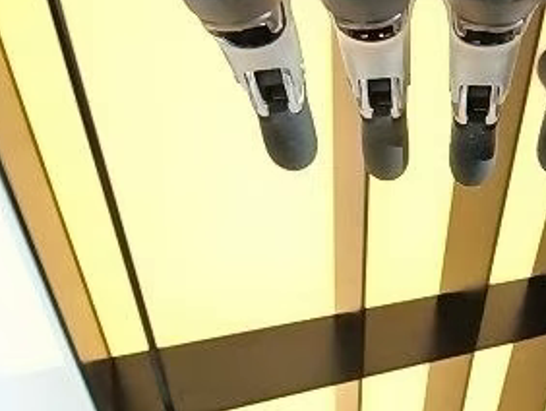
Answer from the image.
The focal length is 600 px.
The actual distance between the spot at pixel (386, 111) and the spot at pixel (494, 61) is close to 3.3 cm.
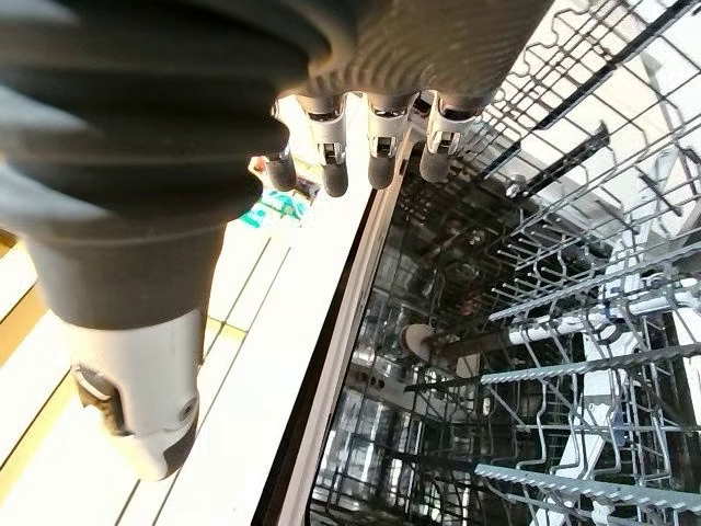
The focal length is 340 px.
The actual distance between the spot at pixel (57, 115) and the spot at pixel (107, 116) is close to 0.5 cm.
